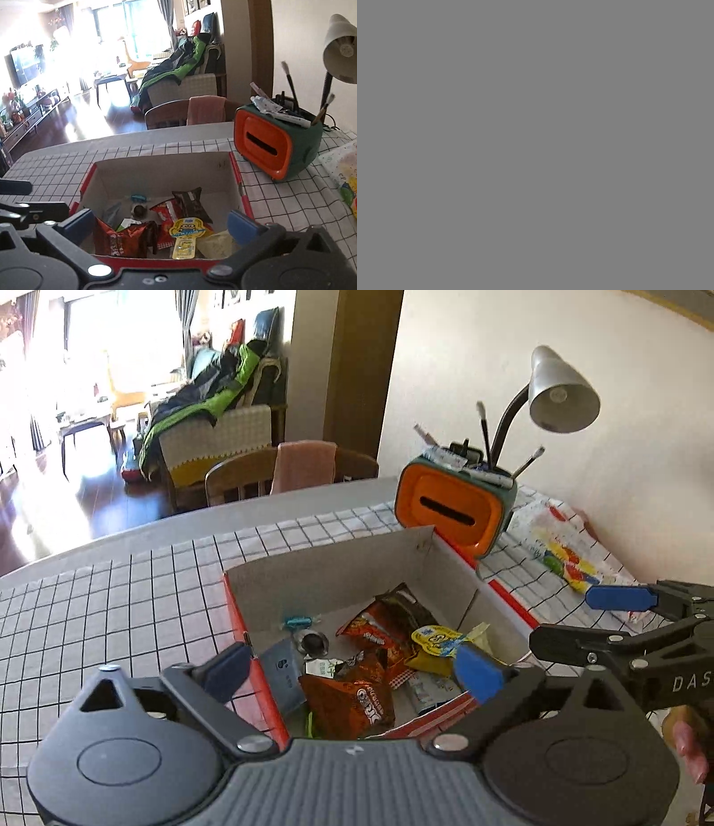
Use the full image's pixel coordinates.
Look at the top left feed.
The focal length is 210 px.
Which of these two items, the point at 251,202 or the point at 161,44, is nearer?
the point at 251,202

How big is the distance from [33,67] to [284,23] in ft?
13.721

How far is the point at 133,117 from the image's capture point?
2920 mm

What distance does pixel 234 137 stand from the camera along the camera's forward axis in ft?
1.743

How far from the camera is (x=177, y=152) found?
0.604 meters

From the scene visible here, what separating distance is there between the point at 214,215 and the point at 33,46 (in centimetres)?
460.4

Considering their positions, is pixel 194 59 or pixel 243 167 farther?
pixel 194 59

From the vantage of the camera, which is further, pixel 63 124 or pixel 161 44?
pixel 161 44

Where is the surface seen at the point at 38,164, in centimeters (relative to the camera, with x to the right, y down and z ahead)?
(-51.1, 6.2, 63.3)

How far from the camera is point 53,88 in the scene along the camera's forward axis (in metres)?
3.762

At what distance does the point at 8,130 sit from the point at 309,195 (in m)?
3.394

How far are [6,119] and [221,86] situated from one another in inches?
123.75

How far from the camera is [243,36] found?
190.5 cm

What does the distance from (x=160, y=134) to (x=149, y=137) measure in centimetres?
3.9

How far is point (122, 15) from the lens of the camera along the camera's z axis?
13.371ft

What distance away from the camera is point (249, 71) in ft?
6.934

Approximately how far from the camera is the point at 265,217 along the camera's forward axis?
374 mm

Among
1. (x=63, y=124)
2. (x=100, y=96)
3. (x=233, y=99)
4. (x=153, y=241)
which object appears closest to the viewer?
(x=153, y=241)

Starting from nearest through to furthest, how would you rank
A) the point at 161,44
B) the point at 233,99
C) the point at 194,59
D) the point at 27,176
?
the point at 27,176
the point at 194,59
the point at 233,99
the point at 161,44

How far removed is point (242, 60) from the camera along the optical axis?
2.047m

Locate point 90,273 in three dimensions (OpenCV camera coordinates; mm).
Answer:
(-25, 37, 48)

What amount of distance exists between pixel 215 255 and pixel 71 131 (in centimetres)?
311.3

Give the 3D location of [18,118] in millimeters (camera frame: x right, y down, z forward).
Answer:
(-2480, -489, 2502)
